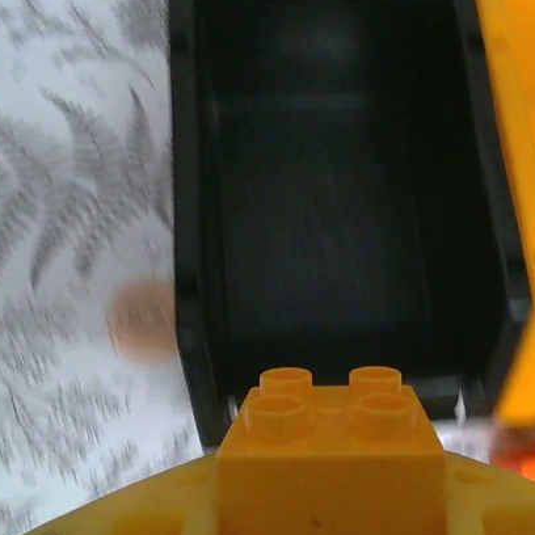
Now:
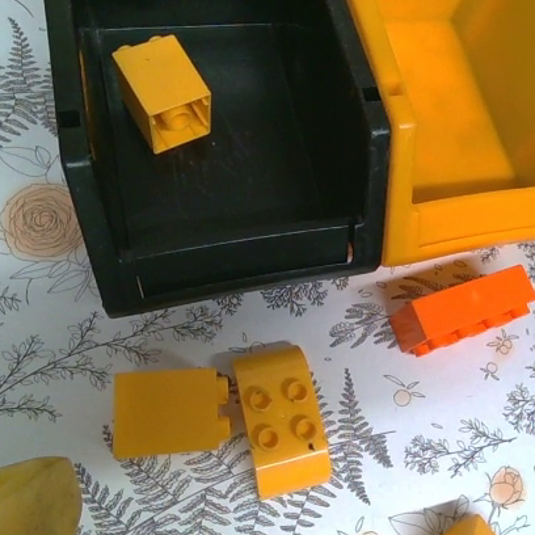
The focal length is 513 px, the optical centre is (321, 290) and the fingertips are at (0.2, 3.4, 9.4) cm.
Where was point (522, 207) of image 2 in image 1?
out of view
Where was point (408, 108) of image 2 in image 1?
out of view
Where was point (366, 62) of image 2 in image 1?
[513, 215]
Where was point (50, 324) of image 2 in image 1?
[146, 432]
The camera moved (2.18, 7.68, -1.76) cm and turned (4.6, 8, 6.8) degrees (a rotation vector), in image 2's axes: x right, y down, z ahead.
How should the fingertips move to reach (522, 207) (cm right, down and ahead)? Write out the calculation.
Match in image 1: out of view, so can't triangulate
Depth ≈ 24.8 cm
Right of the camera = (x − centre x) × depth ÷ focal length = (522 − 321) × 24.8 ÷ 513 = 9.7 cm
Down from the camera = (y − centre y) × depth ÷ focal length = (207 − 290) × 24.8 ÷ 513 = -4.0 cm
From the fingertips = (right, down, depth) − fingertips = (9.7, -4.0, 24.8) − (0.2, 3.4, 9.4) = (9.5, -7.4, 15.4) cm
If I closed now, would that point be between the fingertips? no
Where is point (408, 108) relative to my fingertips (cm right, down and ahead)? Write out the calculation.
Match in image 1: out of view, so can't triangulate
Depth ≈ 20.3 cm
Right of the camera = (x − centre x) × depth ÷ focal length = (408 − 321) × 20.3 ÷ 513 = 3.4 cm
Down from the camera = (y − centre y) × depth ÷ focal length = (108 − 290) × 20.3 ÷ 513 = -7.2 cm
From the fingertips = (right, down, depth) − fingertips = (3.4, -7.2, 20.3) − (0.2, 3.4, 9.4) = (3.2, -10.6, 10.9) cm
If I closed now, would that point be between the fingertips? no
